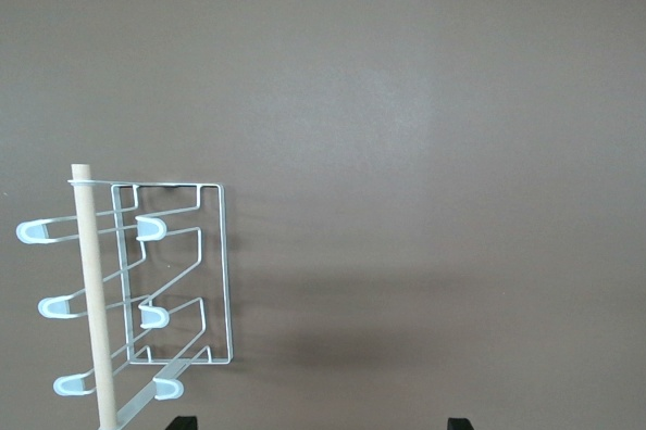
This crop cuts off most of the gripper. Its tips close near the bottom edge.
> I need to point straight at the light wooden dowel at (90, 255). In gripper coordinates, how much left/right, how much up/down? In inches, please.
It's 8.1 in to the left and 2.1 in up.
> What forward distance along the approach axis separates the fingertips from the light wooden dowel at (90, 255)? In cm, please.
Estimated 18.6 cm.
